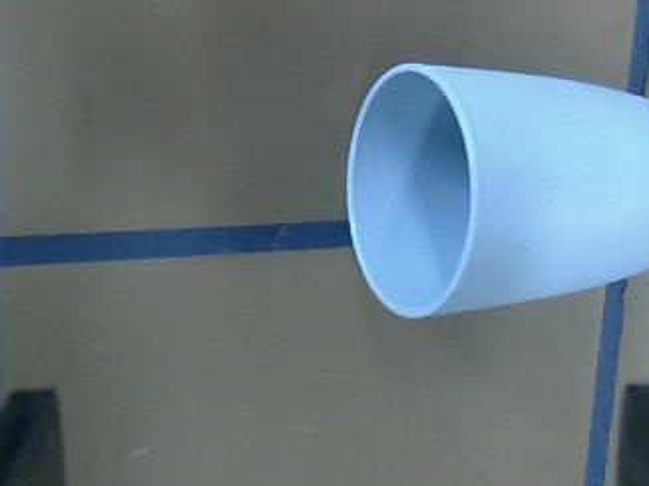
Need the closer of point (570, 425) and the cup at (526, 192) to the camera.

It looks like the cup at (526, 192) is nearer.

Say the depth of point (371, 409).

Depth: 35.0 cm.

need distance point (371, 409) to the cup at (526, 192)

Approximately 12.4 cm.

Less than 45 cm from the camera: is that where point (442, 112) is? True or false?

True

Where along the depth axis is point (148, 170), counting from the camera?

About 30.0 cm.

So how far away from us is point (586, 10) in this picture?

The camera is 34.0 cm from point (586, 10).

